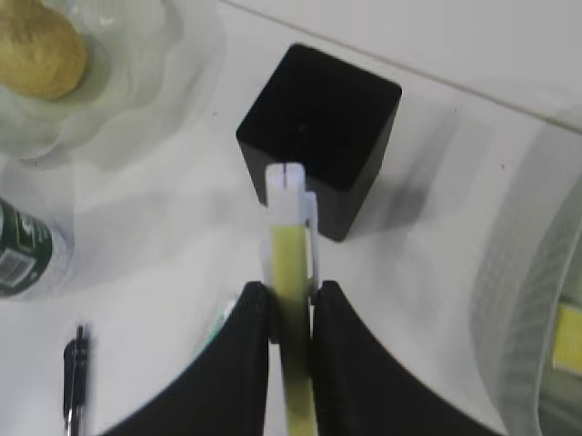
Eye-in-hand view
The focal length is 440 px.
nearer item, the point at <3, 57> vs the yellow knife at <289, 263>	the yellow knife at <289, 263>
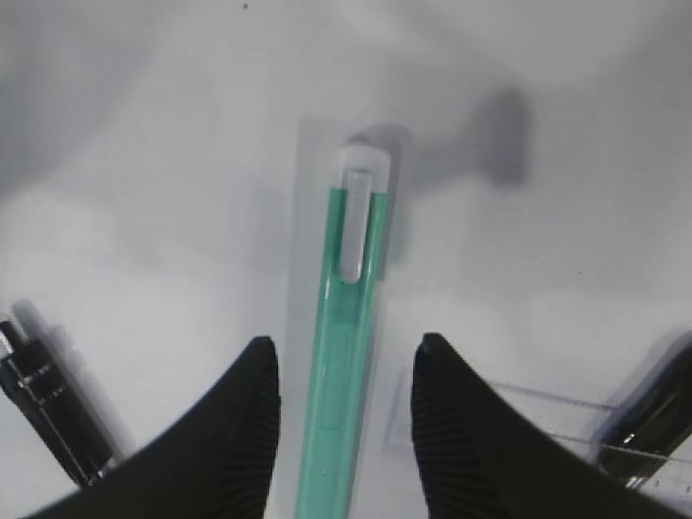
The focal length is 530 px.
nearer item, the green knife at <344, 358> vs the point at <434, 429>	the point at <434, 429>
